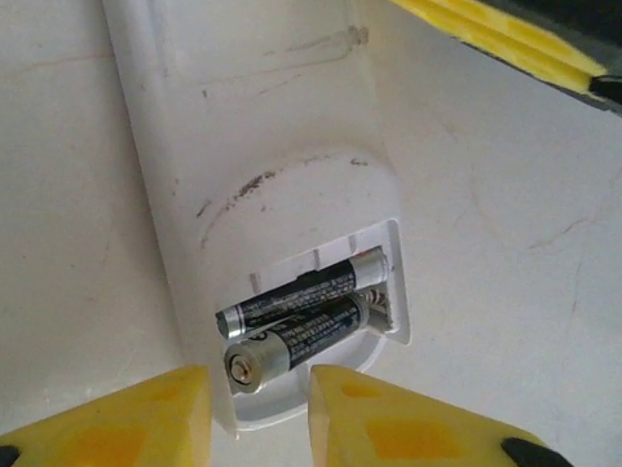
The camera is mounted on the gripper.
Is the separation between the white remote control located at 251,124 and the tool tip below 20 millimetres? No.
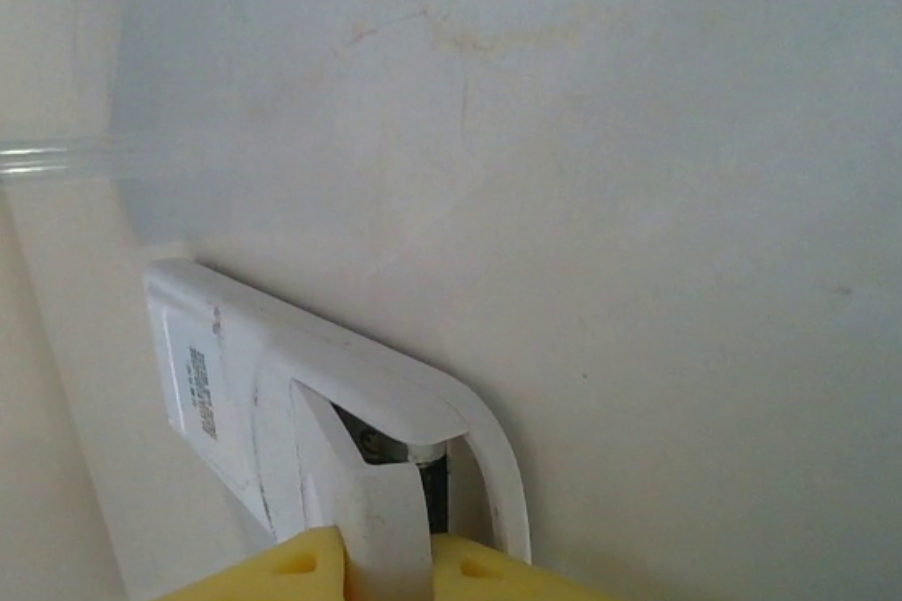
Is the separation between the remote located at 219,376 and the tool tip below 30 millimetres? No.
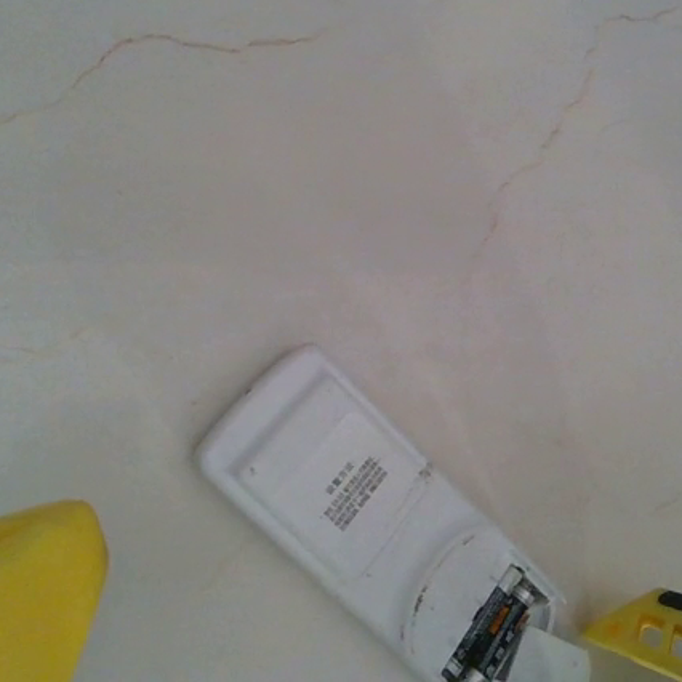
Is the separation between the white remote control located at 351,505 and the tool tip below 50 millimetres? No.
